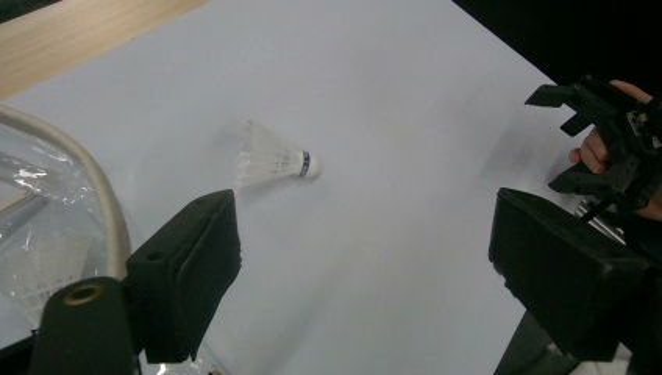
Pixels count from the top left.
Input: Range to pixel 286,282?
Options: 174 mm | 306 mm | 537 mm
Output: 306 mm
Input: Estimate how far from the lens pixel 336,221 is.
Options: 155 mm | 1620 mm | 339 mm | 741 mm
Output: 339 mm
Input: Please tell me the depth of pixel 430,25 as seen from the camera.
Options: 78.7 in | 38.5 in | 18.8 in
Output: 18.8 in
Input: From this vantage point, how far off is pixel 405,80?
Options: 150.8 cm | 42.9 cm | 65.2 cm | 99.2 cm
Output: 42.9 cm
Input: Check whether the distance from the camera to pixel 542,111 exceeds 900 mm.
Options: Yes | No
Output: No
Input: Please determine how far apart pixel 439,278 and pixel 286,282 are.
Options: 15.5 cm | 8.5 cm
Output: 15.5 cm
